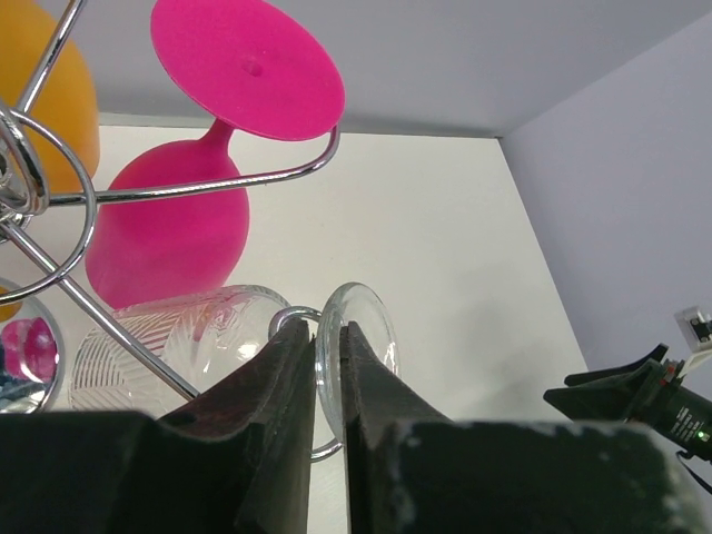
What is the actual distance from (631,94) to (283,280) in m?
0.697

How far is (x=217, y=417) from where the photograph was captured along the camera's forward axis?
2.93 inches

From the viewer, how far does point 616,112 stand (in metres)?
0.859

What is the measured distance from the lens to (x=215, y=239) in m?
0.252

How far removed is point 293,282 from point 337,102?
0.390 meters

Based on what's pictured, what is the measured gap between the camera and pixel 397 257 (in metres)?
0.689

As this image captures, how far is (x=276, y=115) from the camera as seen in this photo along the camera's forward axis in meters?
0.176

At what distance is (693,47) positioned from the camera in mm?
769

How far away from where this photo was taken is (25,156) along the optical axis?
117 mm

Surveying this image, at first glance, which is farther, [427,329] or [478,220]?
[478,220]

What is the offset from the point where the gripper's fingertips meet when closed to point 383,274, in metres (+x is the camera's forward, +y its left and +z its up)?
(0.514, -0.045, 0.008)

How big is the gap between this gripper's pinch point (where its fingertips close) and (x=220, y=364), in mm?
42

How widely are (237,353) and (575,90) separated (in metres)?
0.916

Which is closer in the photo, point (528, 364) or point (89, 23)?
point (89, 23)

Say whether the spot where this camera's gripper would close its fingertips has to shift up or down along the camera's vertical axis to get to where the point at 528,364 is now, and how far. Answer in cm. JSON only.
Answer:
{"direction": "down", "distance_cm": 14.2}

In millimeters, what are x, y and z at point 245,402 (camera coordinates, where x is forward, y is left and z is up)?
(82, 19, -23)

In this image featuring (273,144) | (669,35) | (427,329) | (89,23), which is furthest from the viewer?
(669,35)

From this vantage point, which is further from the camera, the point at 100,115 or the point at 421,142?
the point at 421,142

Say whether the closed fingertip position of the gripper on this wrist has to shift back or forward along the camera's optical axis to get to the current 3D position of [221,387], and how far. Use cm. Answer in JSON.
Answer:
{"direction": "back", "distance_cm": 6.0}

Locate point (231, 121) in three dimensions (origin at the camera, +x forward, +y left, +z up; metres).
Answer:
(0.164, 0.043, 0.050)

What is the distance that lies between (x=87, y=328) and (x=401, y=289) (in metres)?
0.395

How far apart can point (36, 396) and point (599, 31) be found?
81.5 cm

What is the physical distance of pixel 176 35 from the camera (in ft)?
0.540

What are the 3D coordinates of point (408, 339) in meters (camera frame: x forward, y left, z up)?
(0.653, -0.070, -0.098)

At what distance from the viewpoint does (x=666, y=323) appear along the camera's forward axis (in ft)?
2.745

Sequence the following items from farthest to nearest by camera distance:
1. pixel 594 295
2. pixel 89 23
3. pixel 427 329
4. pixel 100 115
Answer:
pixel 594 295, pixel 427 329, pixel 100 115, pixel 89 23

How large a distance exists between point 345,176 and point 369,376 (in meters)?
0.602
